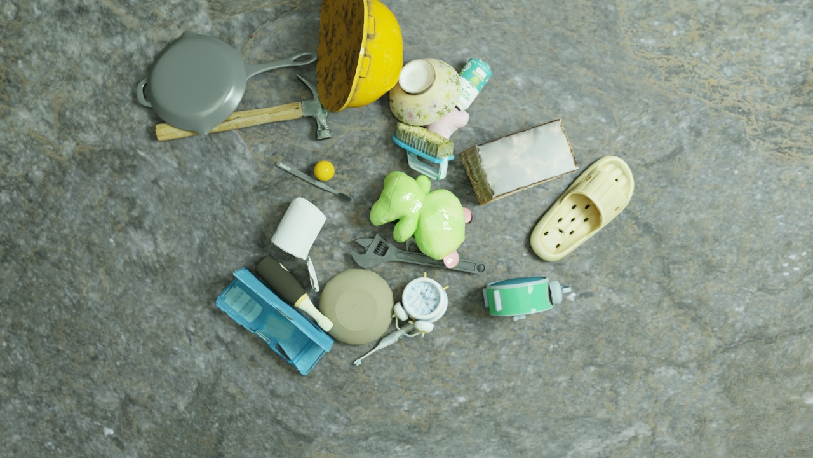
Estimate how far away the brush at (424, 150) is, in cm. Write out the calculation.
Edges: (392, 135), (448, 163)
Actual size parallel to the image plane ≈ 12.1 cm
Apparent size = sqrt((448 - 392)^2 + (163 - 135)^2) = 63 px
Focal length ≈ 580 px
Distance = focal length * actual size / apparent size = 580 * 12.1 / 63 = 111.4 cm
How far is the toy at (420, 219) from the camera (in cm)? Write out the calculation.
Edges: (379, 195), (464, 238)
Actual size parallel to the image plane ≈ 18.2 cm
Apparent size = sqrt((464 - 379)^2 + (238 - 195)^2) = 95 px
Distance = focal length * actual size / apparent size = 580 * 18.2 / 95 = 111.1 cm
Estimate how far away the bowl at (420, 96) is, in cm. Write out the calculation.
Edges: (389, 92), (460, 92)
Actual size parallel to the image plane ≈ 13.5 cm
Apparent size = 460 - 389 = 71 px
Distance = focal length * actual size / apparent size = 580 * 13.5 / 71 = 110.3 cm
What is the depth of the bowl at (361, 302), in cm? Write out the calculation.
Edges: (356, 268), (356, 344)
Actual size parallel to the image plane ≈ 14.8 cm
Apparent size = 344 - 268 = 76 px
Distance = focal length * actual size / apparent size = 580 * 14.8 / 76 = 112.9 cm
